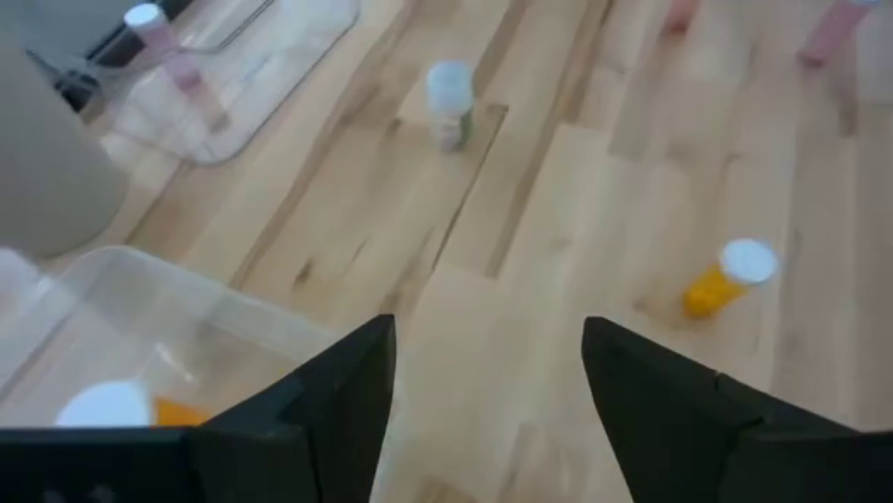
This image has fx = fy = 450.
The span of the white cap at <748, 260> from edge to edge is 28 mm.
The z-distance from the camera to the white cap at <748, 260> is 241 mm.
